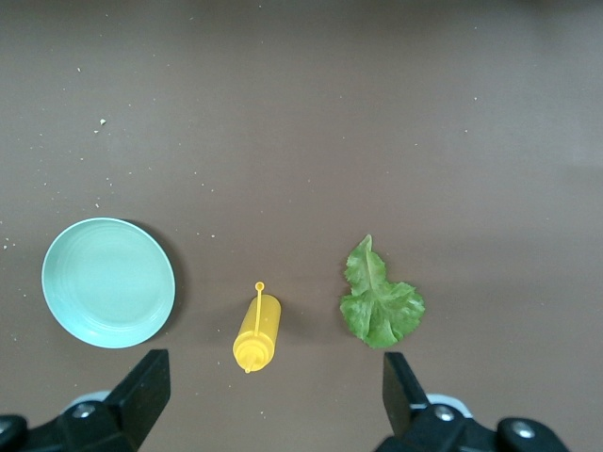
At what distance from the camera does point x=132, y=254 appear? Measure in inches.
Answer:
Somewhere near 21.3 inches.
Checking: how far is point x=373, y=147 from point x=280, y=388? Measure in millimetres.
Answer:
The distance is about 399 millimetres.
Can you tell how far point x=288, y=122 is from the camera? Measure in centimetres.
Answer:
51.9 centimetres from the camera.
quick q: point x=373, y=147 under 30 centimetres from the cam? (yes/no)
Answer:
no
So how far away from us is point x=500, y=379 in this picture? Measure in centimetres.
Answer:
The depth is 56.6 centimetres.
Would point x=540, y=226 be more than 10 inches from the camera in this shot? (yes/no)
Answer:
yes
